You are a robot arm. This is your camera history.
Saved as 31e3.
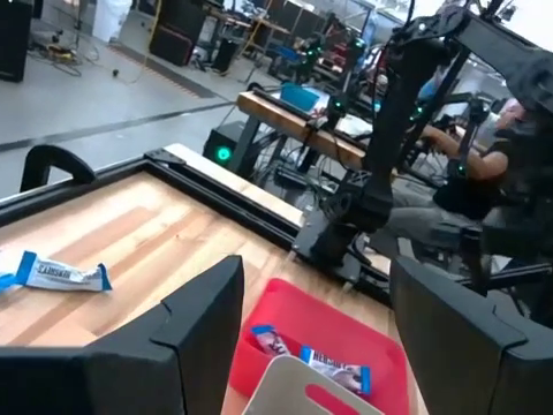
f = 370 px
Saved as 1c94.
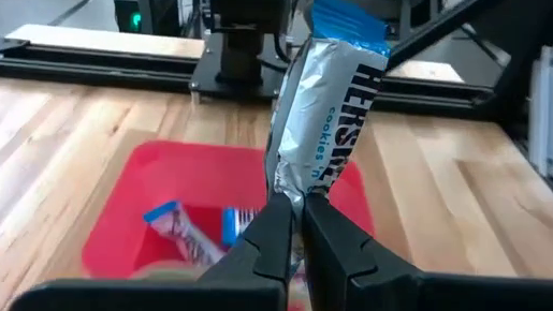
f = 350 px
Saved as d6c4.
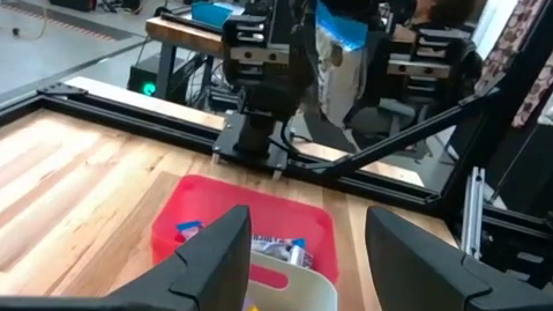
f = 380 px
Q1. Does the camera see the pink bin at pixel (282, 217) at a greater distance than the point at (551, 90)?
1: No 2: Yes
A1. 1

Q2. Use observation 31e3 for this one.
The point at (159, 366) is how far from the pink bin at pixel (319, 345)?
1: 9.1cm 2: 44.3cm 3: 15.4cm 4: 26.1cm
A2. 2

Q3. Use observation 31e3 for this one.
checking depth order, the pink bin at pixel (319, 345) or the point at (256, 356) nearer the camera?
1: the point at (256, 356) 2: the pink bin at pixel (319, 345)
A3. 1

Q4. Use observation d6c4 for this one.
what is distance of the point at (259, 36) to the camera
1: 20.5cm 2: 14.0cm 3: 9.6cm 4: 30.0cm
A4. 4

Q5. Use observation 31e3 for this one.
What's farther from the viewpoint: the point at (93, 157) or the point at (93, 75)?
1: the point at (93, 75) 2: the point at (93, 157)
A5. 1

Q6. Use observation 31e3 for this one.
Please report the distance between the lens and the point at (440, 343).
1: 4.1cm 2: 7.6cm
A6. 2

